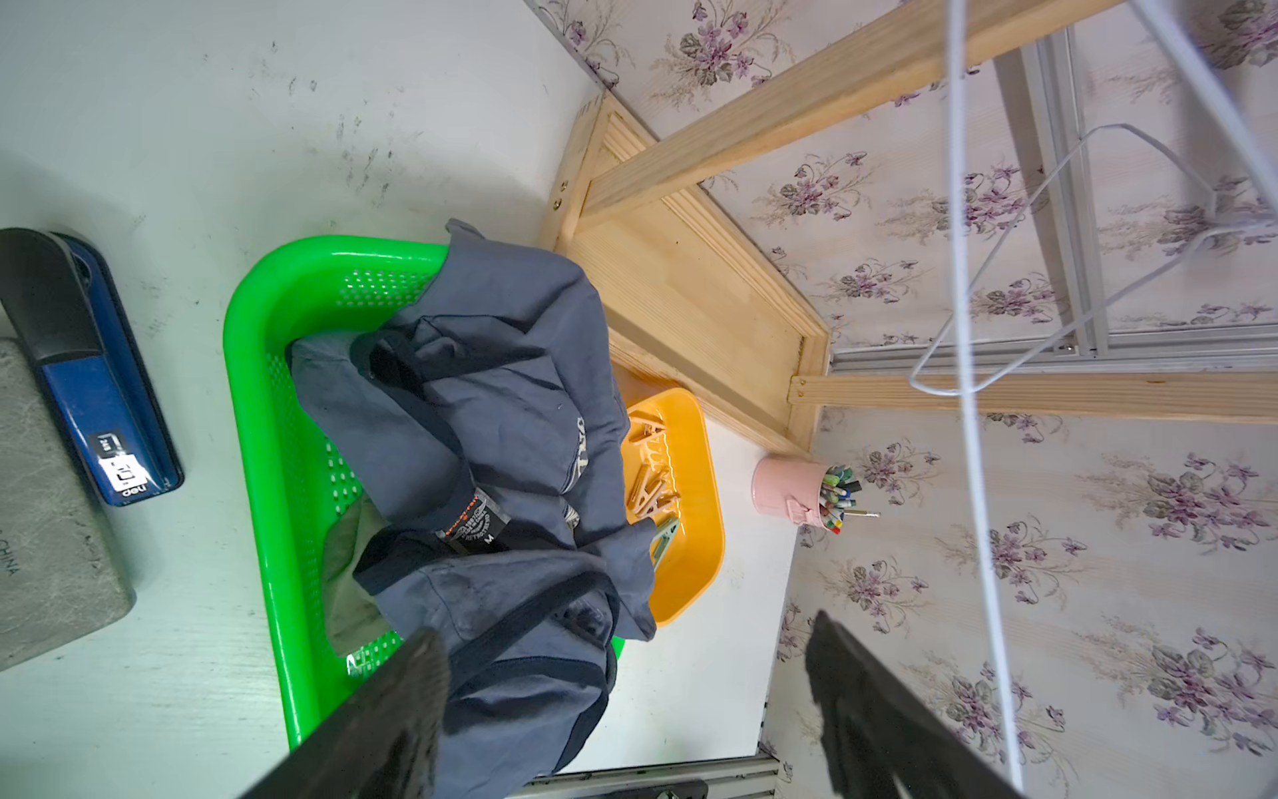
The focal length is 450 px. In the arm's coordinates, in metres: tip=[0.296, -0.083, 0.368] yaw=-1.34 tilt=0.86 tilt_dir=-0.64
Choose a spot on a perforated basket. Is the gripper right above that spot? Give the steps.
Perforated basket: at (330, 281)
Going straight down, the gripper lands at: (340, 476)
Offset right in the picture ≈ -0.020 m
Offset up in the picture ≈ 0.128 m
Picture right, in the arm's axes = (cos(yaw), sin(yaw)) = (cos(-1.34), sin(-1.34)) = (0.229, -0.973)
Picture up, in the arm's axes = (-sin(yaw), cos(yaw)) = (0.973, 0.229)
Move = offset right * picture right + offset up * picture up = -0.020 * (0.229, -0.973) + 0.128 * (0.973, 0.229) = (0.120, 0.049) m
Target = tip + move = (0.296, -0.083) + (0.120, 0.049) = (0.416, -0.034) m
Distance to move = sqrt(0.120^2 + 0.049^2) = 0.130 m
Lined up (within 0.02 m)? 0.130 >= 0.02, so no
